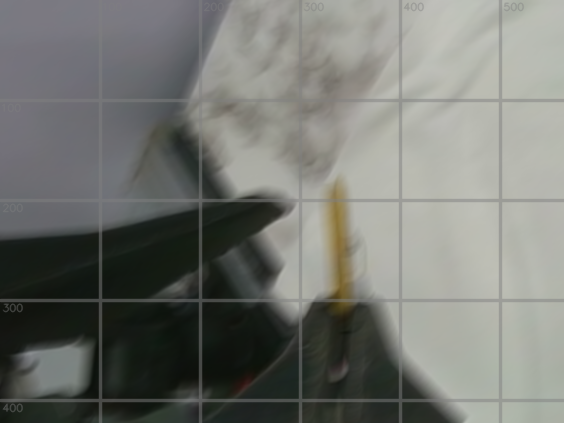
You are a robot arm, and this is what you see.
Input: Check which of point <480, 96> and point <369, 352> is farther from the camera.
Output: It's point <480, 96>.
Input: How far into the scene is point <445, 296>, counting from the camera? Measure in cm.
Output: It's roughly 43.4 cm from the lens.
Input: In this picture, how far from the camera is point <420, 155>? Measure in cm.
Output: I'd say 46.4 cm.
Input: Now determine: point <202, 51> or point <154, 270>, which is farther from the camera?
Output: That would be point <202, 51>.
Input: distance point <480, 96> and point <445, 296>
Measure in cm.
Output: 13.0 cm or so.
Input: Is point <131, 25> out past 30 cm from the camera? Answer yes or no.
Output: Yes
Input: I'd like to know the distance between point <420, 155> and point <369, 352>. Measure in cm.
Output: About 37.1 cm.
